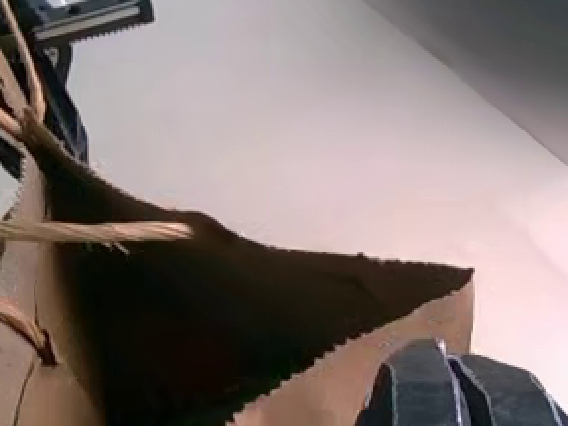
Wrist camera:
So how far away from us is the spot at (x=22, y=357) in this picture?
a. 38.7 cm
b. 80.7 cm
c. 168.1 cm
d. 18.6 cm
d.
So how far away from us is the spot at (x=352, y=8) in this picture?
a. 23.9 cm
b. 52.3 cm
b.
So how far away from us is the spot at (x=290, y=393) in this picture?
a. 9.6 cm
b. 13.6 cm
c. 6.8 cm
b.
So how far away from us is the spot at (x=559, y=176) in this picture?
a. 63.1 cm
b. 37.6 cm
b.
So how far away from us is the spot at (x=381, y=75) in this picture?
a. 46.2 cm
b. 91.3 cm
a.
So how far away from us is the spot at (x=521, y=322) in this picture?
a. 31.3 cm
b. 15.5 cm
a.
